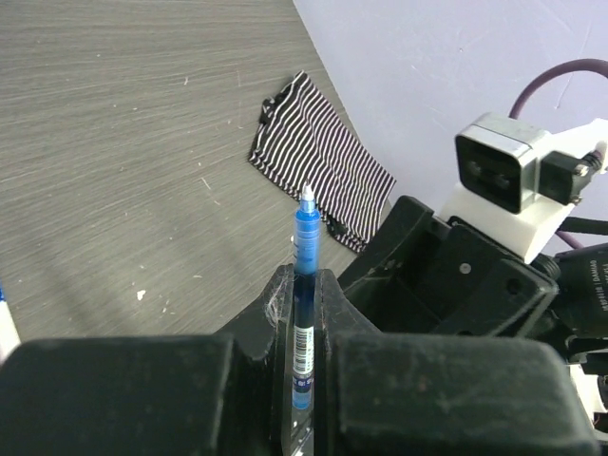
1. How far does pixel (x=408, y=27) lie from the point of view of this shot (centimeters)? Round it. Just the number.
65
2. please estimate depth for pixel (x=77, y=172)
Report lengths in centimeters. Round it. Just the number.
35
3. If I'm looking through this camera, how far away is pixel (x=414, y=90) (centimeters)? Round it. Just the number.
69
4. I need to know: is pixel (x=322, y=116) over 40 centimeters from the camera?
yes
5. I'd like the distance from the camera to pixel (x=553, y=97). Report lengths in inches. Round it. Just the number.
23
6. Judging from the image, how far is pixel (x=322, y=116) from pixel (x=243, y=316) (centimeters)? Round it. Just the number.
58
